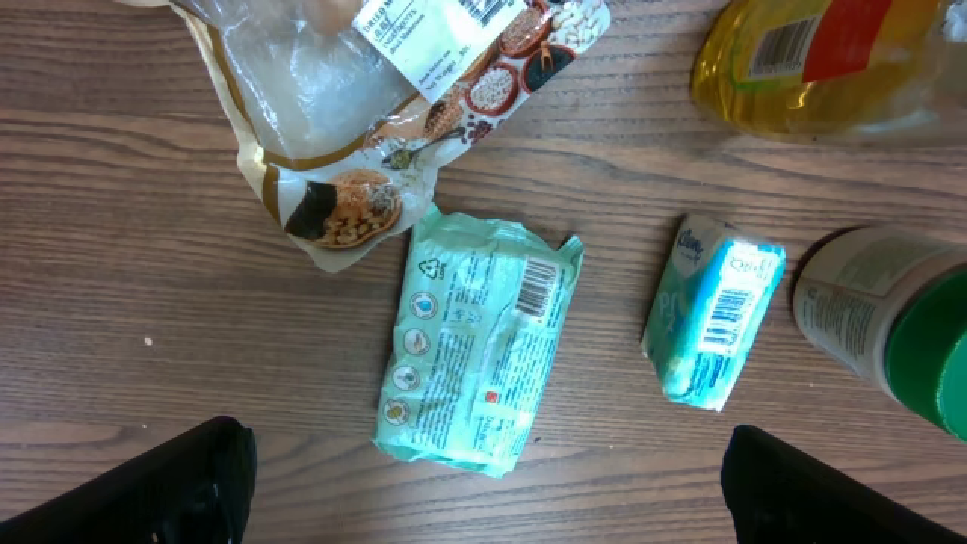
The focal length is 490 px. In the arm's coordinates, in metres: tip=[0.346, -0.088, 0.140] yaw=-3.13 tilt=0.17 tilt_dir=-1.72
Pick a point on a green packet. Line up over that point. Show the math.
Green packet: pixel (488, 284)
Where the gripper would land: (476, 268)
Offset right in the picture ≈ 0.006 m
Offset up in the picture ≈ -0.007 m
Picture right, in the arm's axes = (cos(yaw), sin(yaw)) = (cos(-3.13), sin(-3.13)) = (-1.000, -0.012)
Picture up, in the arm's axes = (-sin(yaw), cos(yaw)) = (0.012, -1.000)
Move = offset right × picture right + offset up × picture up = 0.006 × (-1.000, -0.012) + (-0.007) × (0.012, -1.000) = (-0.006, 0.007) m
Goal = tip + move = (0.346, -0.088) + (-0.006, 0.007) = (0.340, -0.081) m
Length of the move = √((-0.006)² + 0.007²) = 0.009 m
Already lined up (within 0.02 m)? 0.009 < 0.02, so yes
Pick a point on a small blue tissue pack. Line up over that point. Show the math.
Small blue tissue pack: pixel (727, 265)
Where the gripper would land: (476, 268)
Offset right in the picture ≈ 0.096 m
Offset up in the picture ≈ 0.010 m
Picture right, in the arm's axes = (cos(yaw), sin(yaw)) = (cos(-3.13), sin(-3.13)) = (-1.000, -0.012)
Picture up, in the arm's axes = (-sin(yaw), cos(yaw)) = (0.012, -1.000)
Move = offset right × picture right + offset up × picture up = 0.096 × (-1.000, -0.012) + 0.010 × (0.012, -1.000) = (-0.096, -0.011) m
Goal = tip + move = (0.346, -0.088) + (-0.096, -0.011) = (0.250, -0.099) m
Length of the move = √((-0.096)² + (-0.011)²) = 0.097 m
Already lined up (within 0.02 m)? 0.097 ≥ 0.02, so no
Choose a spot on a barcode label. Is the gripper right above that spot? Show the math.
Barcode label: pixel (538, 284)
Where the gripper would land: (476, 268)
Offset right in the picture ≈ 0.028 m
Offset up in the picture ≈ -0.007 m
Picture right, in the arm's axes = (cos(yaw), sin(yaw)) = (cos(-3.13), sin(-3.13)) = (-1.000, -0.012)
Picture up, in the arm's axes = (-sin(yaw), cos(yaw)) = (0.012, -1.000)
Move = offset right × picture right + offset up × picture up = 0.028 × (-1.000, -0.012) + (-0.007) × (0.012, -1.000) = (-0.028, 0.007) m
Goal = tip + move = (0.346, -0.088) + (-0.028, 0.007) = (0.318, -0.081) m
Length of the move = √((-0.028)² + 0.007²) = 0.029 m
Lined up (within 0.02 m)? 0.029 ≥ 0.02, so no
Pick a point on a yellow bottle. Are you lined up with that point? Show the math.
Yellow bottle: pixel (824, 70)
Where the gripper would land: (476, 268)
Offset right in the picture ≈ 0.096 m
Offset up in the picture ≈ 0.076 m
Picture right, in the arm's axes = (cos(yaw), sin(yaw)) = (cos(-3.13), sin(-3.13)) = (-1.000, -0.012)
Picture up, in the arm's axes = (-sin(yaw), cos(yaw)) = (0.012, -1.000)
Move = offset right × picture right + offset up × picture up = 0.096 × (-1.000, -0.012) + 0.076 × (0.012, -1.000) = (-0.095, -0.077) m
Goal = tip + move = (0.346, -0.088) + (-0.095, -0.077) = (0.251, -0.165) m
Length of the move = √((-0.095)² + (-0.077)²) = 0.122 m
Lined up (within 0.02 m)? 0.122 ≥ 0.02, so no
